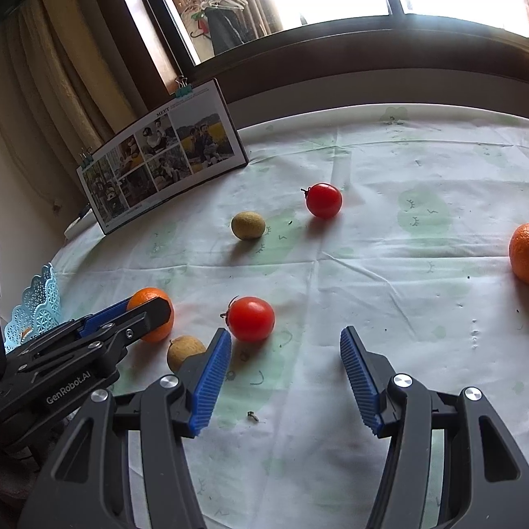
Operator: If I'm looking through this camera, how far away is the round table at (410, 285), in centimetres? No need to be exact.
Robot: 14 cm.
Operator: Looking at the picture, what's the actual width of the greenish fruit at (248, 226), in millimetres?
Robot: 29 mm.
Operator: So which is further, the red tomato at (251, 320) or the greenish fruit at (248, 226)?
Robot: The greenish fruit.
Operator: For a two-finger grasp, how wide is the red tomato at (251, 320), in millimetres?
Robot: 29 mm.
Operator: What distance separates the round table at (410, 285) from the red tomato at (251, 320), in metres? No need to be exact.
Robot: 0.09 m.
